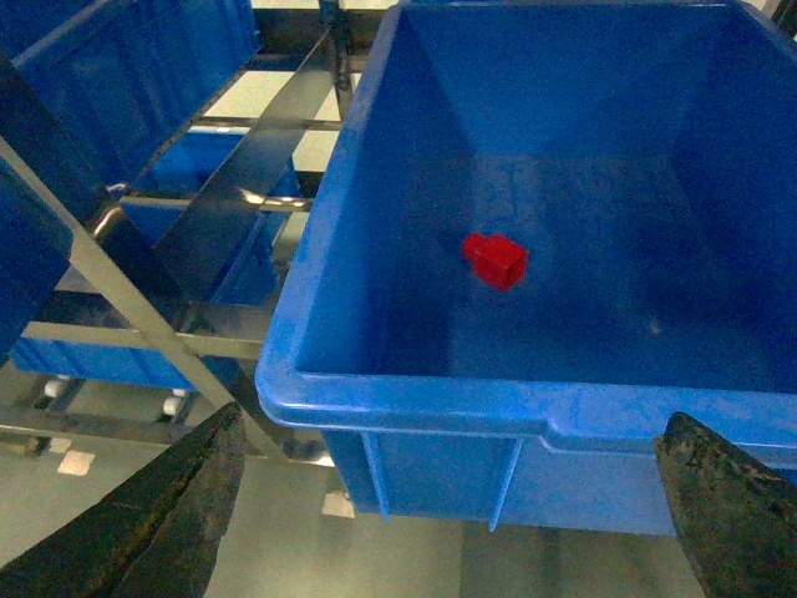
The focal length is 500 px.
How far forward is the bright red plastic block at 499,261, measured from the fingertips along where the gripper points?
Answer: approximately 33.5 cm
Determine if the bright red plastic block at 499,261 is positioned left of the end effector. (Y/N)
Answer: N
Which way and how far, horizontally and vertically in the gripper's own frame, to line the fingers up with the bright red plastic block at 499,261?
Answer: right 6.8 cm, down 11.6 cm
